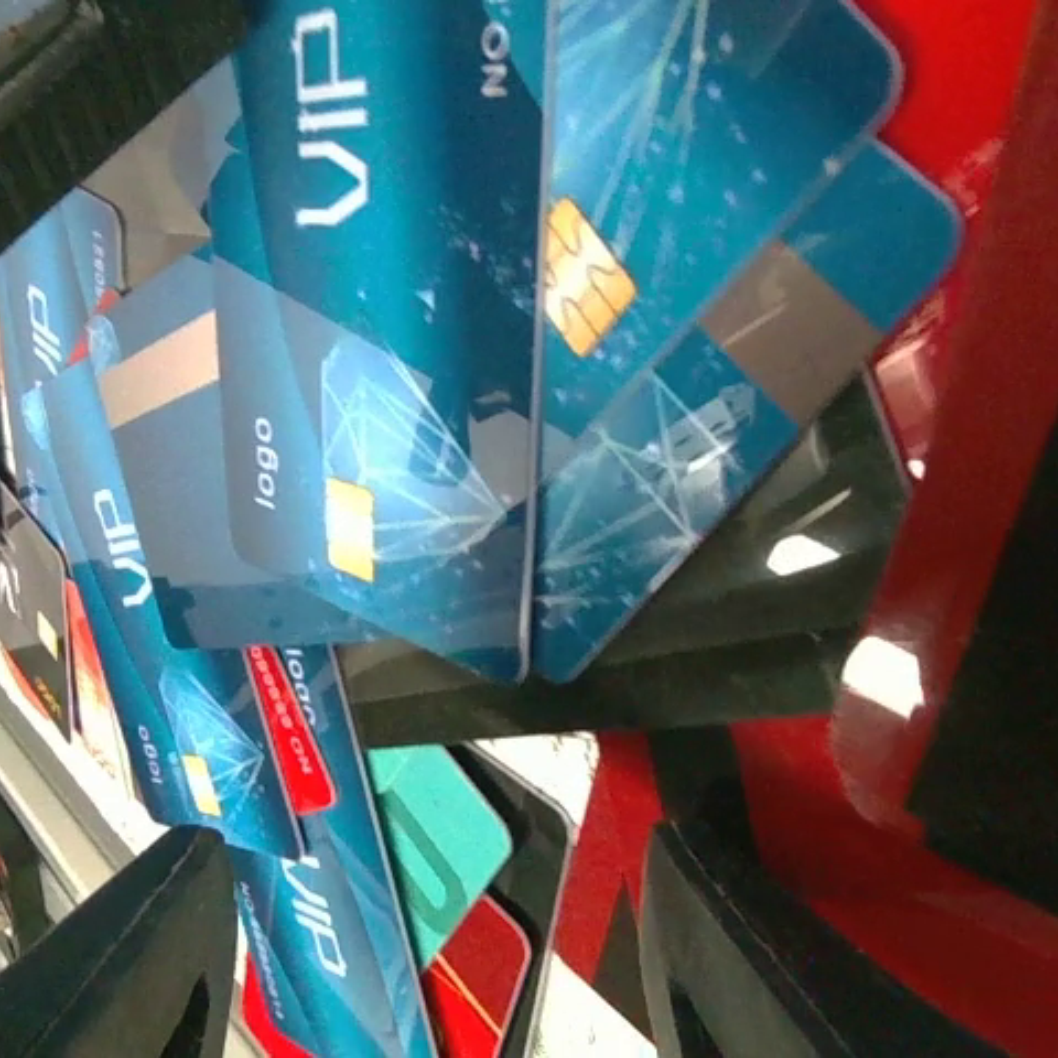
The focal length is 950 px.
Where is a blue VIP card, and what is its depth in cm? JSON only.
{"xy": [677, 450], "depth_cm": 7.6}
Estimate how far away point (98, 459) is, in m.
0.161
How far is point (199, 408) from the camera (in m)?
0.129
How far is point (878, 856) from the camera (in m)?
0.075
